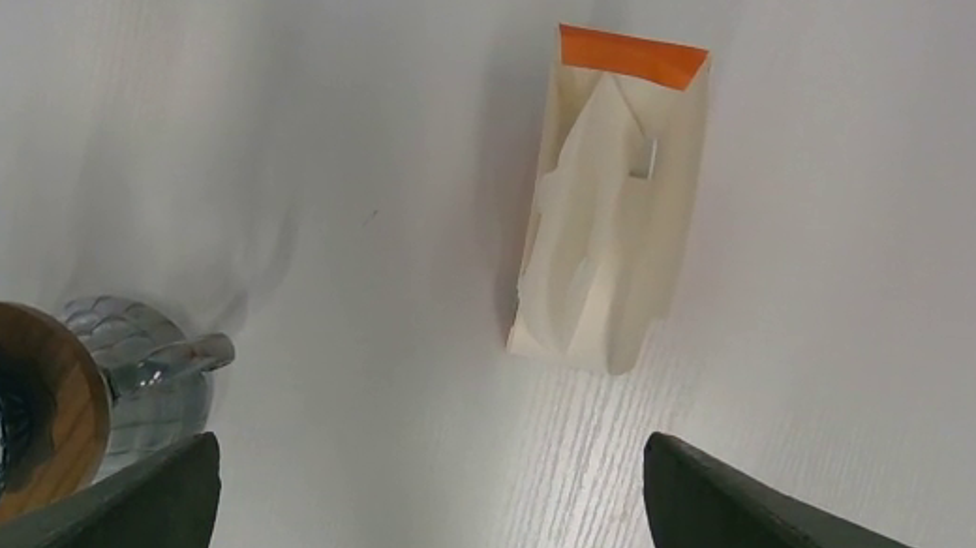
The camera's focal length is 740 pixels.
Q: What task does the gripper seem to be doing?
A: It seems to be approaching a small paper packet on the table, perhaps to pick it up.
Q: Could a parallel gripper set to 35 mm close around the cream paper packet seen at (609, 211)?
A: Nope
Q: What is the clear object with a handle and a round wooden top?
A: A glass mug with a lid
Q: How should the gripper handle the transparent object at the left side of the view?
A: Grip it gently but securely and keep it upright, since it looks like glass and could break.
